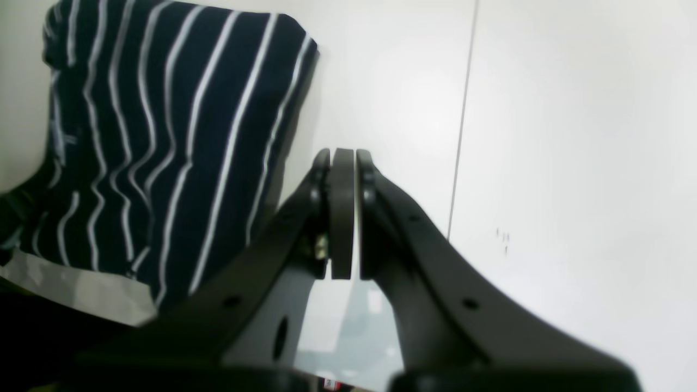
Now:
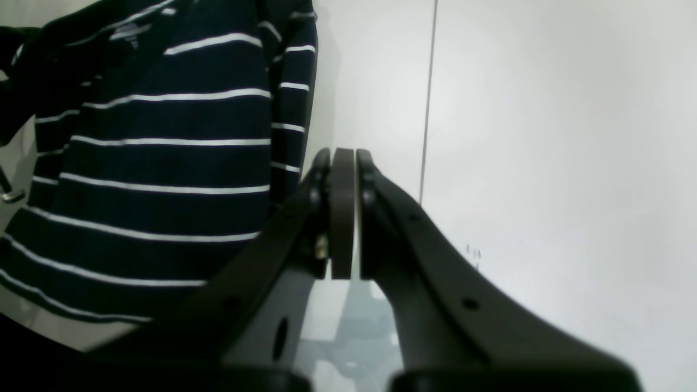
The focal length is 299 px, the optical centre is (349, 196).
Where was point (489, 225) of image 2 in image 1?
[516, 213]
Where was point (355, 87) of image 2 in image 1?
[397, 87]
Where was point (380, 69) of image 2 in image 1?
[420, 71]
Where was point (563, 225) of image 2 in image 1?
[584, 214]
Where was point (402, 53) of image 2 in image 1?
[440, 58]
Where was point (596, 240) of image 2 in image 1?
[614, 229]
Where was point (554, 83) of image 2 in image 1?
[577, 88]
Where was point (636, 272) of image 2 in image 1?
[650, 259]
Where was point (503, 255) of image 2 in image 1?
[528, 240]
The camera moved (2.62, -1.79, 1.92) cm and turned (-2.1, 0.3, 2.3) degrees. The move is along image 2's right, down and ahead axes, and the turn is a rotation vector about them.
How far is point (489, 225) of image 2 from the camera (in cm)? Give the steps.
Same point in image 1: (516, 213)
Lens distortion: small
Without the rotation = (516, 213) rotated by (2.1, -0.3, -2.3) degrees = (514, 195)
Disparity in y = 195 - 225 = -30 px
Pixels from centre = 195 - 196 = -1 px
Depth = (focal length * move down - pixels from centre * move ahead) / disparity = (299 * (-1.79) - (-1) * 1.92) / (-30) = (-535.21 - (-1.92)) / (-30) = -533.29 / (-30) = 17.8 cm
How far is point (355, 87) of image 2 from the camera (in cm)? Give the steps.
Same point in image 1: (397, 87)
Lens distortion: small
Without the rotation = (397, 87) rotated by (2.1, -0.3, -2.3) degrees = (391, 73)
Disparity in x = 391 - 355 = 36 px
Pixels from centre = 391 - 349 = 42 px
Depth = (focal length * move right - pixels from centre * move ahead) / disparity = (299 * 2.62 - 42 * 1.92) / 36 = (783.38 - 80.64) / 36 = 702.74 / 36 = 19.5 cm
